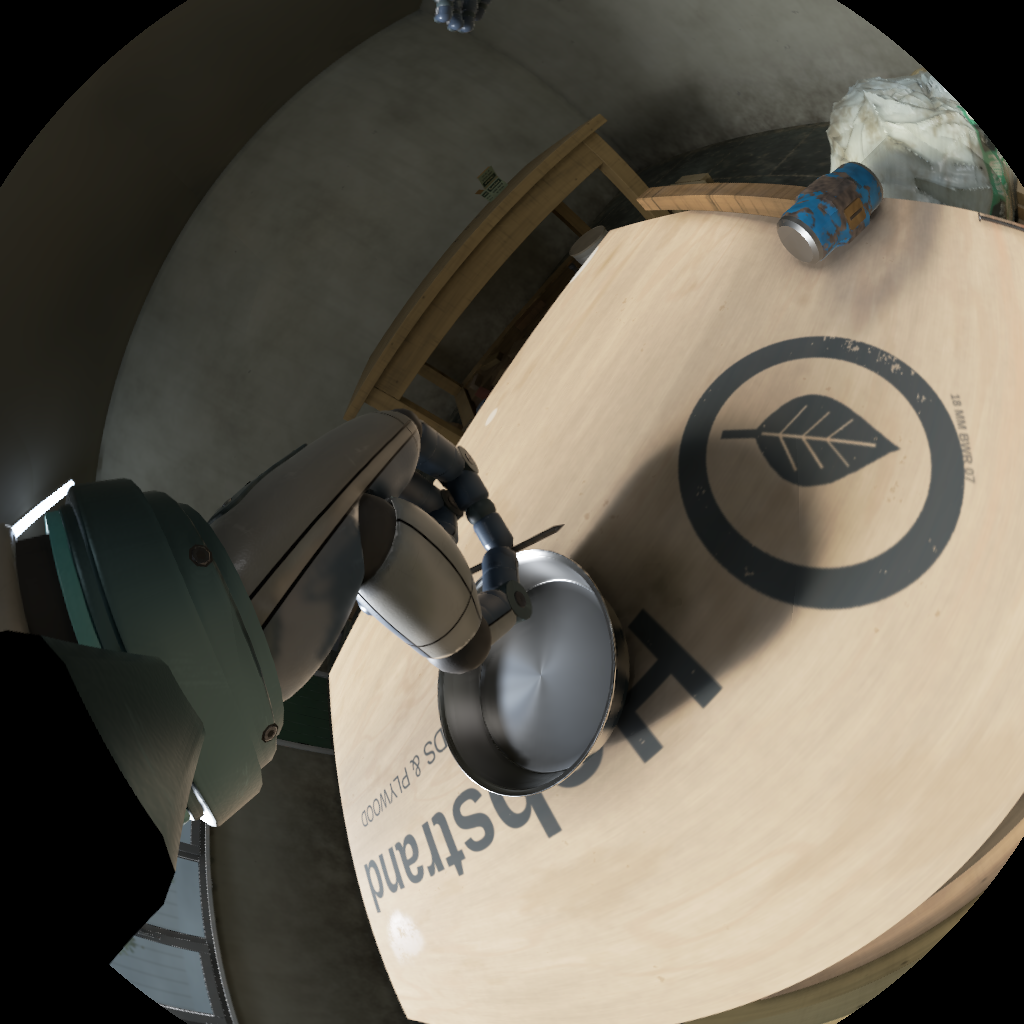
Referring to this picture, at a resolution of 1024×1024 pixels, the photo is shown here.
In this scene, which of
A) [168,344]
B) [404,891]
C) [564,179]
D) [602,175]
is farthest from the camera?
[602,175]

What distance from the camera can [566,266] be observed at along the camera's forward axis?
7.169ft

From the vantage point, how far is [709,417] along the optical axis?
0.673 ft

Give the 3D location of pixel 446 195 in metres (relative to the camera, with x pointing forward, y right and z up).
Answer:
(2.017, -0.499, 2.411)

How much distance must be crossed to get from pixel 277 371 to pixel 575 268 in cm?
214.9

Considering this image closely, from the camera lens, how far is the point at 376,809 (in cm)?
30.5

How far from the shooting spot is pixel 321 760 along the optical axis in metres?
2.09

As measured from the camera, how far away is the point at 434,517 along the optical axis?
0.15 m

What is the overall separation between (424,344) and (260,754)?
1.63 m

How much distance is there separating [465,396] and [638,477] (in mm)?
2414

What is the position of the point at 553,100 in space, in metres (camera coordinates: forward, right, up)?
(1.749, 0.374, 3.705)

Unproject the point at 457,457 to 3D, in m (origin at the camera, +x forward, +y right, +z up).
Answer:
(0.154, -0.023, 0.023)

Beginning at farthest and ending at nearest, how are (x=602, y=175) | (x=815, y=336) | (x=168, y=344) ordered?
(x=602, y=175) → (x=168, y=344) → (x=815, y=336)

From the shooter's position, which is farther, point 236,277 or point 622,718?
point 236,277

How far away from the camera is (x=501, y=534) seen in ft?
0.52

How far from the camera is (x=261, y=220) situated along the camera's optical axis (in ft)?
5.18

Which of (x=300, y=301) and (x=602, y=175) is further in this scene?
(x=602, y=175)

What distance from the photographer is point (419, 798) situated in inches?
10.33

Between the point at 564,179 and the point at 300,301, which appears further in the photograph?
the point at 300,301

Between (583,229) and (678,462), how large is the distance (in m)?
2.71

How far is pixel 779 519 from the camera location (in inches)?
5.87

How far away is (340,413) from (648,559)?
280.0cm

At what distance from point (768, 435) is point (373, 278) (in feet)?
9.29
